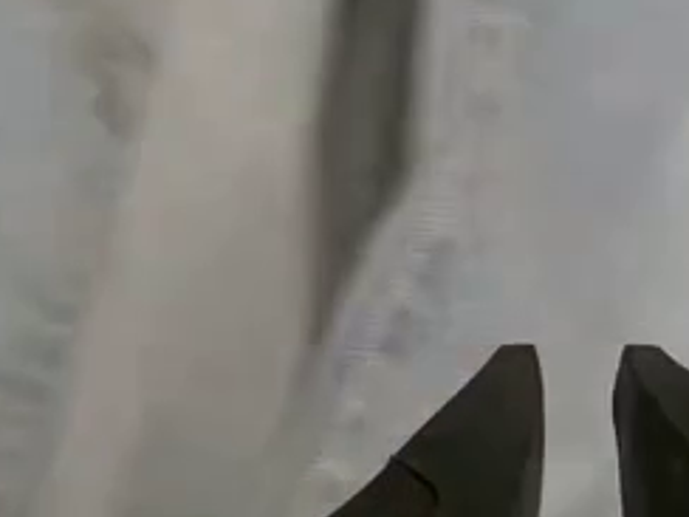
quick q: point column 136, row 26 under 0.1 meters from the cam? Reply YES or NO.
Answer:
NO.
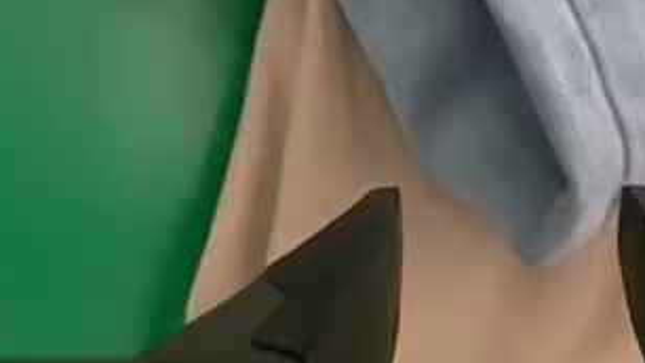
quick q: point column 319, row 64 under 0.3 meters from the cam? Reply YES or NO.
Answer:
YES.
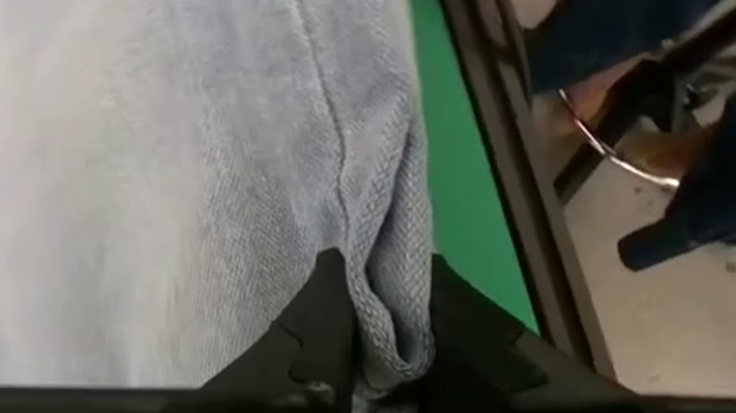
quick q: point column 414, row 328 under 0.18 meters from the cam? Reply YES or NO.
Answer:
YES.
